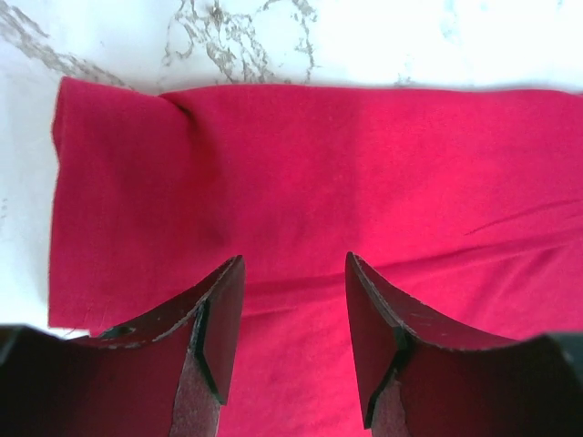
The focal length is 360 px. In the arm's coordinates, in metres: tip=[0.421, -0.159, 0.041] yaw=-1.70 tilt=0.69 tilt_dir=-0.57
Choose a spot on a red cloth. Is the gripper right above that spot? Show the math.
Red cloth: at (452, 188)
Where the gripper would land: (277, 247)
Offset right in the picture ≈ 0.103 m
Offset up in the picture ≈ 0.021 m
Picture right, in the arm's axes = (cos(yaw), sin(yaw)) = (cos(-1.70), sin(-1.70)) = (-0.129, -0.992)
Picture up, in the arm's axes = (-sin(yaw), cos(yaw)) = (0.992, -0.129)
Move = offset right * picture right + offset up * picture up = 0.103 * (-0.129, -0.992) + 0.021 * (0.992, -0.129) = (0.008, -0.105) m
New position = tip + move = (0.421, -0.159) + (0.008, -0.105) = (0.429, -0.264) m
Length of the move = sqrt(0.008^2 + (-0.105)^2) = 0.105 m
Lined up (within 0.02 m)? 0.105 >= 0.02, so no
